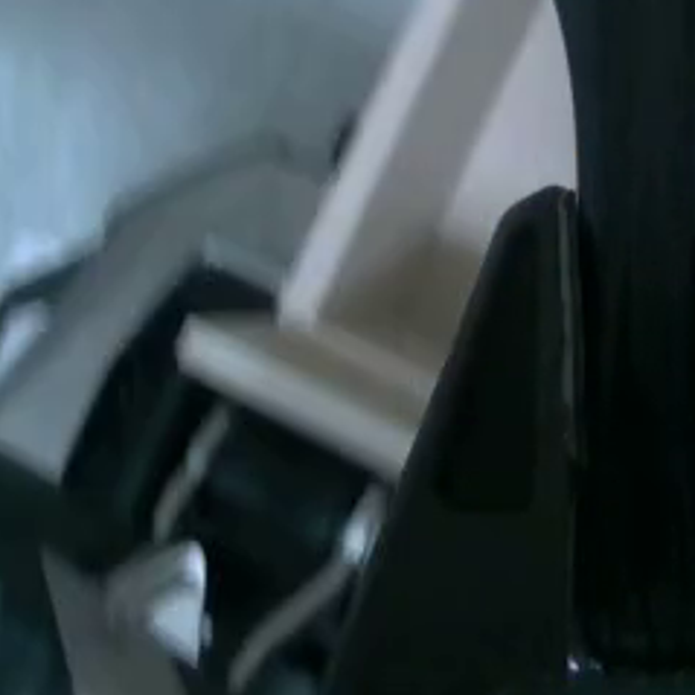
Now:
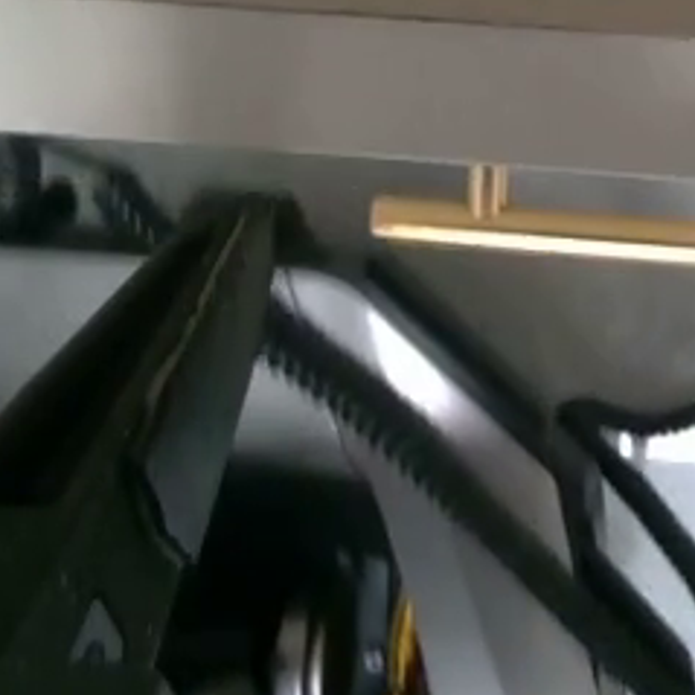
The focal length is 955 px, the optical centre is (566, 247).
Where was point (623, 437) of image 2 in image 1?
hidden
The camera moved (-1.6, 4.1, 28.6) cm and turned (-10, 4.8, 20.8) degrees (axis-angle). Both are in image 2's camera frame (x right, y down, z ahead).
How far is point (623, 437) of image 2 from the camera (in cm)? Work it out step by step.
Match in image 1: hidden, so can't triangulate
Depth by eye ≈ 71.8 cm
